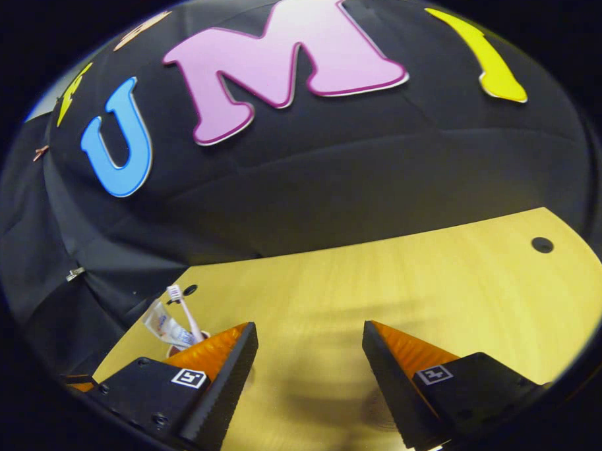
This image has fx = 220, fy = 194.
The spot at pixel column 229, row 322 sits 33.5 cm from the camera.
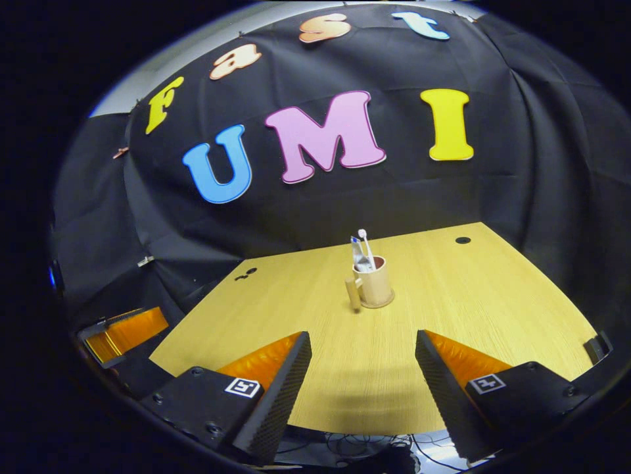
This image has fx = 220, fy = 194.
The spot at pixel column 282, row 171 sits 71.1 cm from the camera.
